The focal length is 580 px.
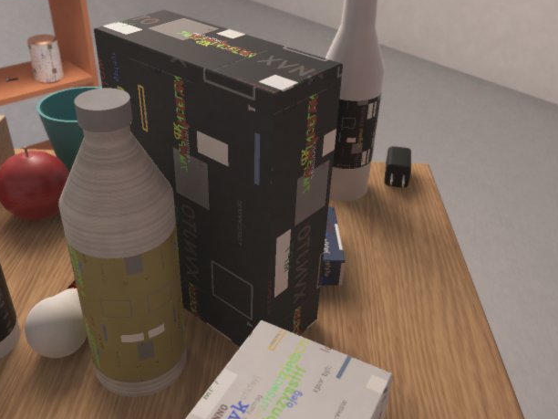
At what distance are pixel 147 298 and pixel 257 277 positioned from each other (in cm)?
7.6

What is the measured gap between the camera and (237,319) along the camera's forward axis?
435 mm

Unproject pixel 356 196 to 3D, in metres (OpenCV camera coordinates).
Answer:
(0.083, -0.014, 0.629)

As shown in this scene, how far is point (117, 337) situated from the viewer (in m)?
0.375

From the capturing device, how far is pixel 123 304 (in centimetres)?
35.8

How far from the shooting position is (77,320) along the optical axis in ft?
1.374

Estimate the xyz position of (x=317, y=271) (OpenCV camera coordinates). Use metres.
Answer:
(0.029, 0.047, 0.442)

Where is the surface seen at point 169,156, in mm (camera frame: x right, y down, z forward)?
(-77, -37, 404)

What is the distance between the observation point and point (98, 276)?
0.346 m

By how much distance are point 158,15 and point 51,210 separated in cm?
23.6

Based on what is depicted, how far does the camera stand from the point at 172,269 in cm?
37.3

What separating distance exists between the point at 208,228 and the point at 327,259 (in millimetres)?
131

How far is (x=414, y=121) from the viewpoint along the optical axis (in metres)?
2.610

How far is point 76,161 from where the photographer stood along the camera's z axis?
33.1 cm

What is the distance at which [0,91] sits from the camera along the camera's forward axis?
147.4cm
